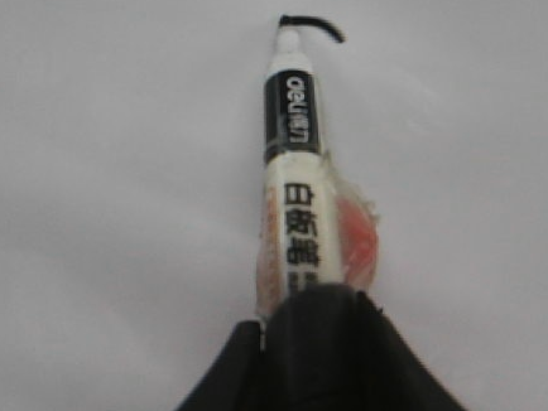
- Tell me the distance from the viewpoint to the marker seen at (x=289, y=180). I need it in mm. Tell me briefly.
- It's 157 millimetres away.
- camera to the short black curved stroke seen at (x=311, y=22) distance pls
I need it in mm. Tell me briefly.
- 230 millimetres or so.
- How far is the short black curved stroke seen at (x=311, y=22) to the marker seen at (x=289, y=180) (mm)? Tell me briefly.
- Around 97 millimetres.
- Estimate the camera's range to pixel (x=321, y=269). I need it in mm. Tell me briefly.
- I'd estimate 134 millimetres.
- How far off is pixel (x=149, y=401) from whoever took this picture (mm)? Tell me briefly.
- It's roughly 267 millimetres from the lens.
